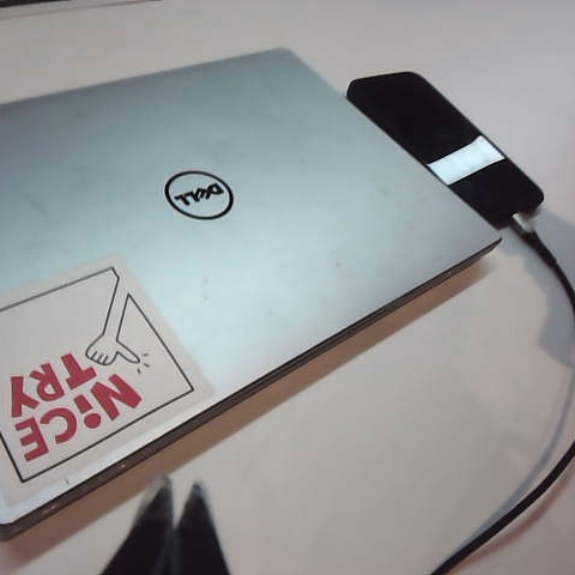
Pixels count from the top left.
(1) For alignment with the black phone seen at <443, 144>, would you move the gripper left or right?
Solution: right
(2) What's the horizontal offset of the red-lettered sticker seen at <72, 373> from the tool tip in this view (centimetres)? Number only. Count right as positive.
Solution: -6.0
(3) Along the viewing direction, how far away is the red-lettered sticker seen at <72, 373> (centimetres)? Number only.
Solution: 23.2
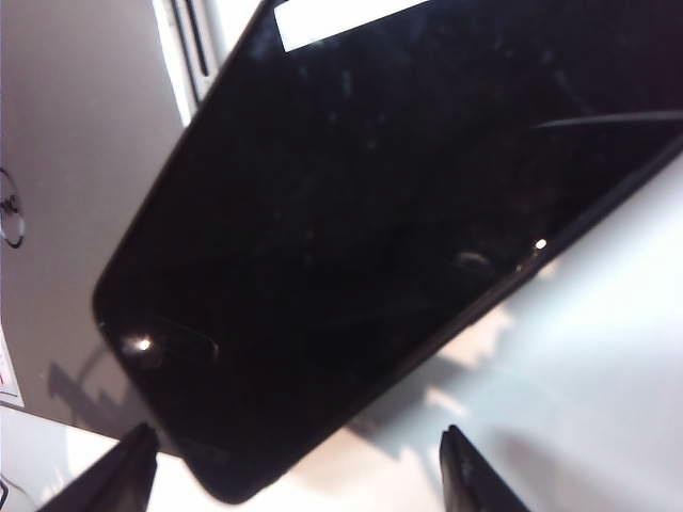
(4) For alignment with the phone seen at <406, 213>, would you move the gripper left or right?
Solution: right
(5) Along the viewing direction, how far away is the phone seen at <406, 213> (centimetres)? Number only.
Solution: 9.9
